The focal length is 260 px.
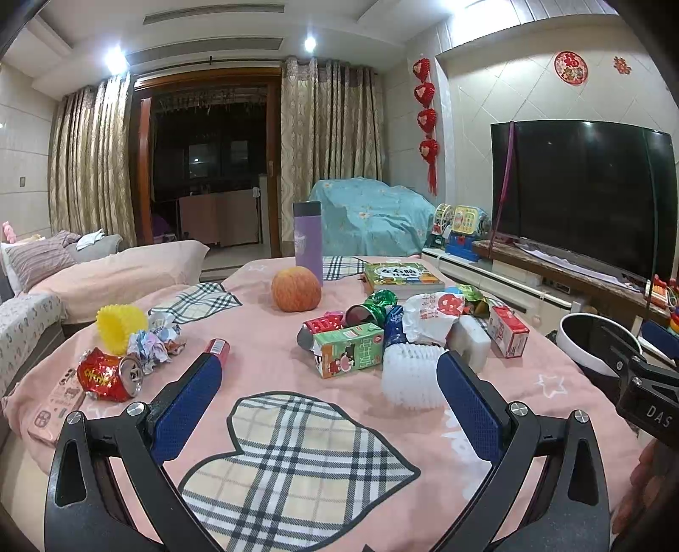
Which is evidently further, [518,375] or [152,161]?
[152,161]

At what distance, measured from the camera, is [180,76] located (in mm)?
1739

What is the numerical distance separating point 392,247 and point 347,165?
1.24m

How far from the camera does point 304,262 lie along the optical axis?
58.1cm

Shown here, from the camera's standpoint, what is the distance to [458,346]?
0.31m

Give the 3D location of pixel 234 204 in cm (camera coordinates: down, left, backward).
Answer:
(-108.7, 135.6, -358.3)

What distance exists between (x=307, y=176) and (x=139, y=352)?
2.41 m

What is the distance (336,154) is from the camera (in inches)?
96.80

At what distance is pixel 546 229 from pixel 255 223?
357.9 centimetres

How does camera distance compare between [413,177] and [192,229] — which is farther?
[192,229]

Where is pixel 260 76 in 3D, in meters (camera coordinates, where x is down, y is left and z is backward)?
(-2.104, 0.691, -2.066)

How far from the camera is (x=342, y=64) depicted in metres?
2.13

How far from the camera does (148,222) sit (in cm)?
214.9

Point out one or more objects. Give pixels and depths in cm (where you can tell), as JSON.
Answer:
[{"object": "red carton", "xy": [507, 330], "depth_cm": 30.9}, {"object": "green carton", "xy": [348, 355], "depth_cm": 30.8}, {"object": "small red can", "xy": [217, 348]}, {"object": "crushed red can", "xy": [108, 379]}, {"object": "white frilled cup", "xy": [410, 378], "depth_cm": 23.0}, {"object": "white wrapper", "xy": [429, 316], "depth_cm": 30.9}]

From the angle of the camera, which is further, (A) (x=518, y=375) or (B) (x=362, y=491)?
(A) (x=518, y=375)

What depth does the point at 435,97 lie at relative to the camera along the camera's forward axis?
164.4 cm

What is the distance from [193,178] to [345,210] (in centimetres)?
258.5

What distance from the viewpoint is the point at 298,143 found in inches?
90.08
